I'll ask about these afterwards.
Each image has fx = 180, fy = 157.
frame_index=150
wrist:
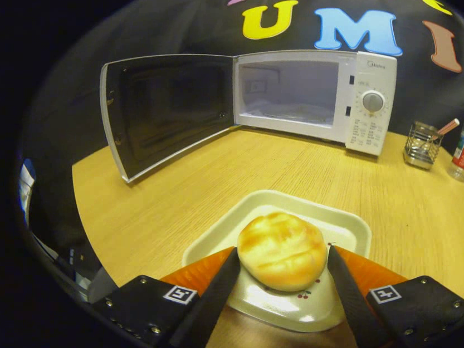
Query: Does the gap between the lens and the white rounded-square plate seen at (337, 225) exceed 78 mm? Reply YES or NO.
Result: YES
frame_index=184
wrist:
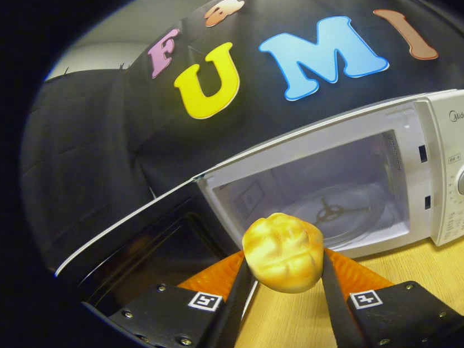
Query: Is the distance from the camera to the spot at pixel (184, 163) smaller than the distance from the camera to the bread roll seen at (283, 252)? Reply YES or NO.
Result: NO
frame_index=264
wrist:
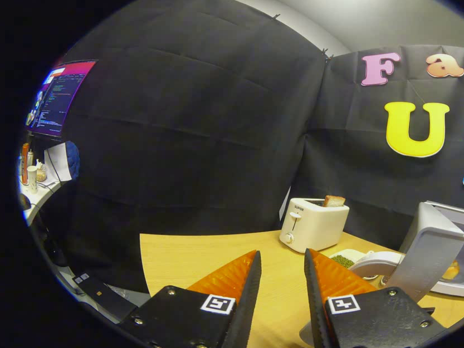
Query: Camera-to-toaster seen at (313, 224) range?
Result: 392 mm
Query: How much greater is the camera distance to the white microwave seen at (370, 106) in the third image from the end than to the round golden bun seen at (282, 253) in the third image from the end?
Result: 120 mm
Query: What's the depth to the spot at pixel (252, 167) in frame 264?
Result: 812 mm
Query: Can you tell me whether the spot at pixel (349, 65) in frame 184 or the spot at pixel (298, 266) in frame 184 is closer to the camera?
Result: The spot at pixel (298, 266) in frame 184
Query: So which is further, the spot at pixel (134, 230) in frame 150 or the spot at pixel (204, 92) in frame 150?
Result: The spot at pixel (204, 92) in frame 150
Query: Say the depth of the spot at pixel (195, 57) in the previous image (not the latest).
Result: 611 mm
